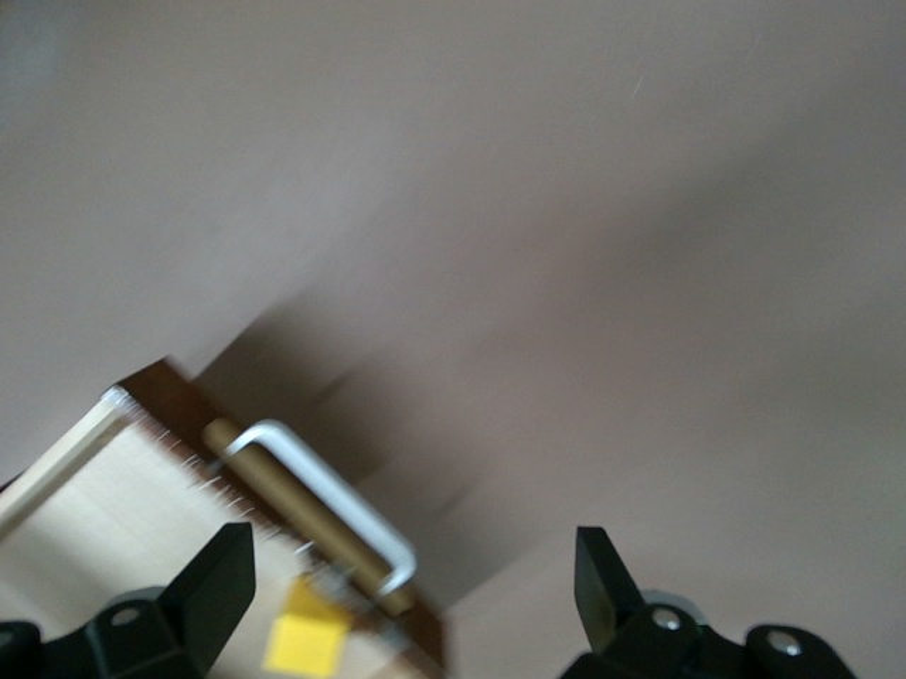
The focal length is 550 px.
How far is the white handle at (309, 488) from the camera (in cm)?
41.1
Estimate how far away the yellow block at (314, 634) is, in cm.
42.6
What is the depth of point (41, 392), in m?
0.533
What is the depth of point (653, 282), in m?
0.494
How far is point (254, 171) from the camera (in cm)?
47.5
